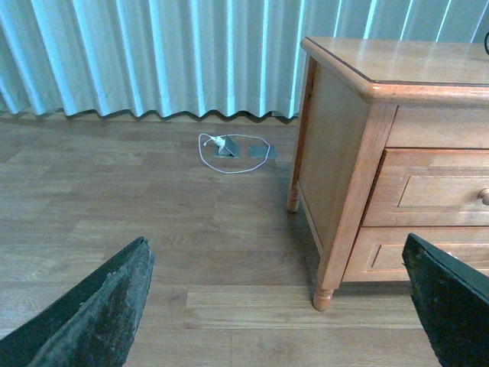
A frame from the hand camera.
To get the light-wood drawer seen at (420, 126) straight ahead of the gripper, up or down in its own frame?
down
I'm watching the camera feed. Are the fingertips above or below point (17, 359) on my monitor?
above
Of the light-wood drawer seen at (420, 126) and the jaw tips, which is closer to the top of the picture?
the light-wood drawer seen at (420, 126)
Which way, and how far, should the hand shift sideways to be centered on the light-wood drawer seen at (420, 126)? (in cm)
23.3 centimetres right
